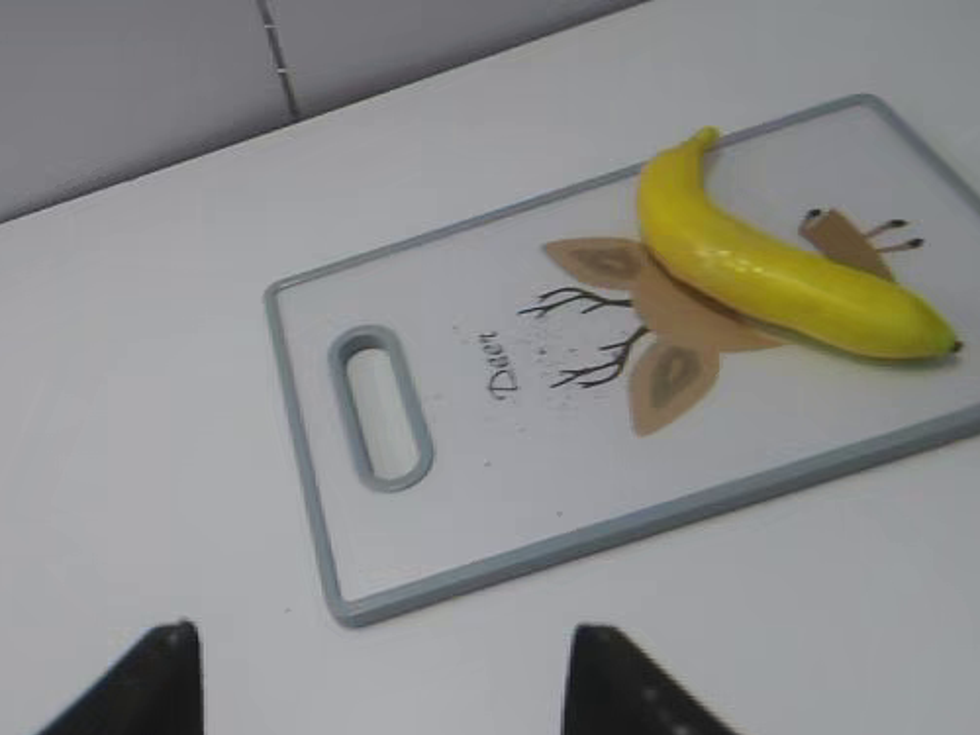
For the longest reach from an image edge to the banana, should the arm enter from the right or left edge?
Left.
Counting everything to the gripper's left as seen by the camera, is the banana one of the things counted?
No.
